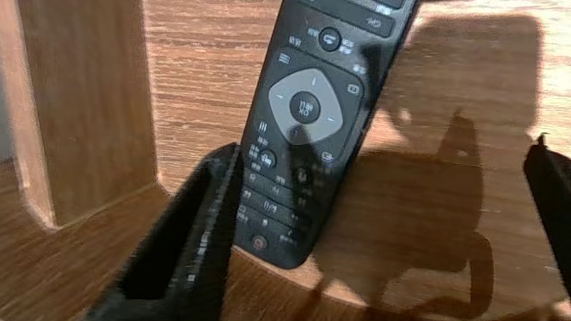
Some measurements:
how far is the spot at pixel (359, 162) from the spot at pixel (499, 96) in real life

6.5 cm

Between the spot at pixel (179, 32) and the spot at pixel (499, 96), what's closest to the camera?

The spot at pixel (499, 96)

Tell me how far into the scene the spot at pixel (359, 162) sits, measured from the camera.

20.2 cm

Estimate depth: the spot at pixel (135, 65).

22.7 cm

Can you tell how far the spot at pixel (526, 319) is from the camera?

18.9 cm

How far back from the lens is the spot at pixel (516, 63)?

16.5 cm

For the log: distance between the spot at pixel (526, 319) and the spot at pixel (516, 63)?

11.1 cm

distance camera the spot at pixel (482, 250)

19.0 cm

